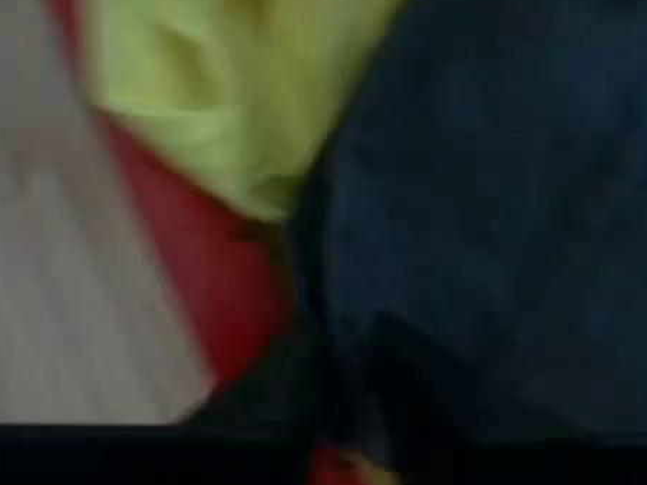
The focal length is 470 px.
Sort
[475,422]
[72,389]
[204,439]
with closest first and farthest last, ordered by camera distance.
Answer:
[204,439] < [475,422] < [72,389]

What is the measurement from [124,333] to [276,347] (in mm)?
279

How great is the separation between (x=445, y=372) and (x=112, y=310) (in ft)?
1.00

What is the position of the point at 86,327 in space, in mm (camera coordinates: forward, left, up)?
(320, 169, -61)

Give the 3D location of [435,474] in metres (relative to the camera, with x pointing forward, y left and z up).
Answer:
(0.068, -0.016, -0.034)

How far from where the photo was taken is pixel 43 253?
1.066 feet

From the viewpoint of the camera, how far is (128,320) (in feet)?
1.07

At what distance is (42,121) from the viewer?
347mm

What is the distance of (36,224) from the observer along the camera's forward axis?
32.9 centimetres

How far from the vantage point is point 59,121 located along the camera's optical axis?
350mm

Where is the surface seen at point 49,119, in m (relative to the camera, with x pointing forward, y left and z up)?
(0.349, 0.214, 0.096)

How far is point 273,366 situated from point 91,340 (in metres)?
0.29

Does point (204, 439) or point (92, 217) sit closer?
point (204, 439)

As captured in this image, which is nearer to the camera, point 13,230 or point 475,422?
point 475,422

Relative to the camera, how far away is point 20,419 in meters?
0.30

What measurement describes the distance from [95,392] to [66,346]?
0.125ft

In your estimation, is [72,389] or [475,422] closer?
[475,422]

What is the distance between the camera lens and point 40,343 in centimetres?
31.1

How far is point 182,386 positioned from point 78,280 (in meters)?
0.11

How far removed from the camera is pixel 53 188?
33.8cm

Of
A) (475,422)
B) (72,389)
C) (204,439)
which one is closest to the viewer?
(204,439)

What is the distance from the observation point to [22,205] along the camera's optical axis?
330 millimetres
